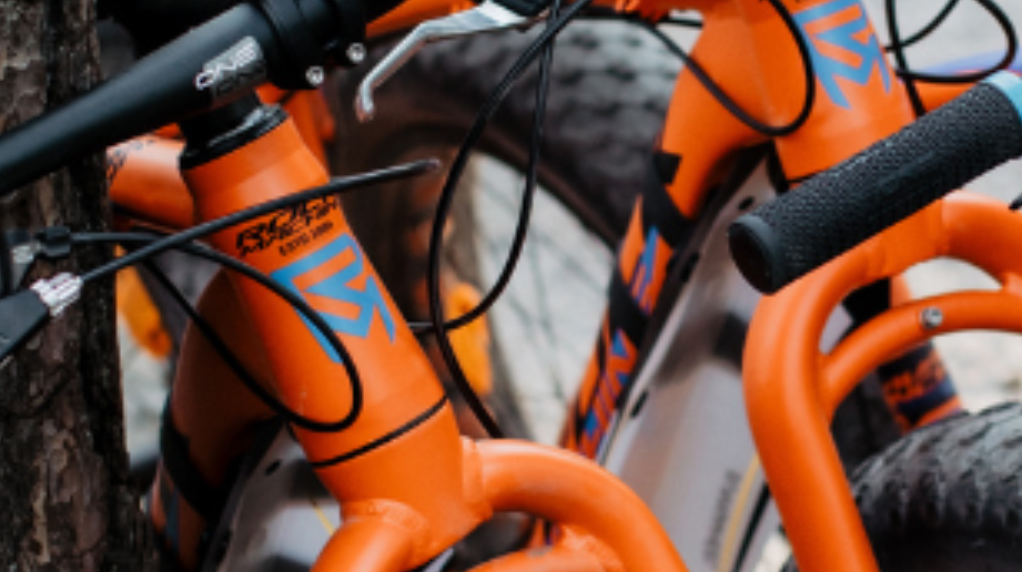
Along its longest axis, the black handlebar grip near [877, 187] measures 12 cm.
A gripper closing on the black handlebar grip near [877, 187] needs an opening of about 3 cm.
